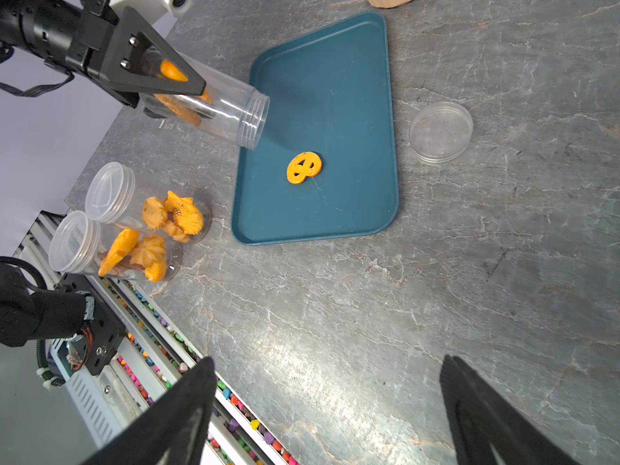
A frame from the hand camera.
**Question:** In a left-right flipped copy of this image, is the gripper to the right or left of the lid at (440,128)?
a: left b: right
**Answer:** b

**Question:** To push the lid away from the jar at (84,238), should I put my hand on the right or left side of the lid, as seen from the camera?
a: right b: left
**Answer:** b

**Question:** To slide the jar toward the centre of the photo, which side of it should you push on, right or left?
a: right b: left
**Answer:** b

